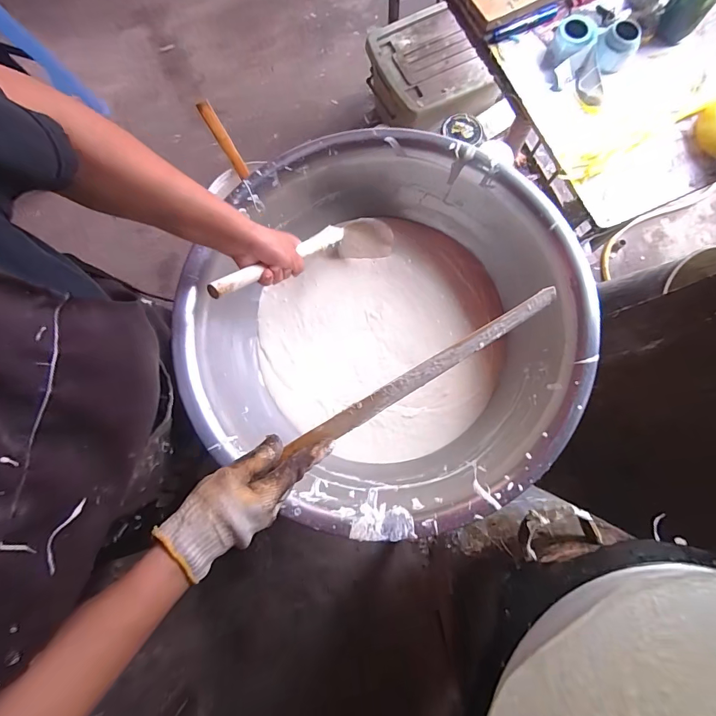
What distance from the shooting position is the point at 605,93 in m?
0.663

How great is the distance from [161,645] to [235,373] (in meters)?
1.053

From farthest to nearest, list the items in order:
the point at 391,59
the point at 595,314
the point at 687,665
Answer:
the point at 391,59 → the point at 595,314 → the point at 687,665

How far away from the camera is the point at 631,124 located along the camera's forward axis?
0.639 metres

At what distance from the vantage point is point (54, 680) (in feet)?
0.993

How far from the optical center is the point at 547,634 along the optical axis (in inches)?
14.64

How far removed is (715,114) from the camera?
2.070ft

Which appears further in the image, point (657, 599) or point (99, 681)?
point (657, 599)

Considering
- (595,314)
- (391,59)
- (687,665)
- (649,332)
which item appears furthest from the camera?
(391,59)

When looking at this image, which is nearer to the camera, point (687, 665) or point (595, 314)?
point (687, 665)

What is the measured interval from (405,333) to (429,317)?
0.050m

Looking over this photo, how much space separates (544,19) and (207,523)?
3.293 feet

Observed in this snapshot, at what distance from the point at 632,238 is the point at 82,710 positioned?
1674mm

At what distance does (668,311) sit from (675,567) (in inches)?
20.20

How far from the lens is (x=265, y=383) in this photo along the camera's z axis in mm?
662

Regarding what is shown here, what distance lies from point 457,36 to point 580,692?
1.487 meters

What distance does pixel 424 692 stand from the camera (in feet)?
3.641

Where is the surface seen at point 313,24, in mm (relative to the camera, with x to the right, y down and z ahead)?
(-170, -1309, 1422)

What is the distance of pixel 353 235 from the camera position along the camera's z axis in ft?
2.127

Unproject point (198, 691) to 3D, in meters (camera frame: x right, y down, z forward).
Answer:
(-0.442, 0.929, 1.175)

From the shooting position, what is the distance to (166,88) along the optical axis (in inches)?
55.07

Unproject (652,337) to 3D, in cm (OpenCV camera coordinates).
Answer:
(60.7, -4.5, 75.9)

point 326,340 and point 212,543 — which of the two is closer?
point 212,543
